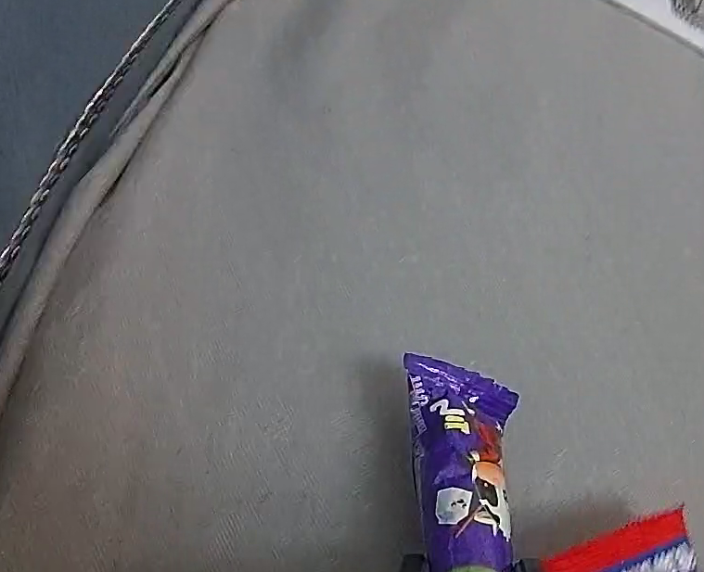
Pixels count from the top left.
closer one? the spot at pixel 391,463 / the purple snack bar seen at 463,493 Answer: The purple snack bar seen at 463,493.
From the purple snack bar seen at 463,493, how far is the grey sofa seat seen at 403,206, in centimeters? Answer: 12.7 centimetres.
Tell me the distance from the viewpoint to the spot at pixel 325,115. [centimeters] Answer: 26.2 centimetres.
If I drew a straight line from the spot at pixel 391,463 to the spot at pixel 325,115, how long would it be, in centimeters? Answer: 13.8 centimetres.
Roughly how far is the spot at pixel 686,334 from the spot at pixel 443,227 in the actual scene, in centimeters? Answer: 10.5 centimetres.
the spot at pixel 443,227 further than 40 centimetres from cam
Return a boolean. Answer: False
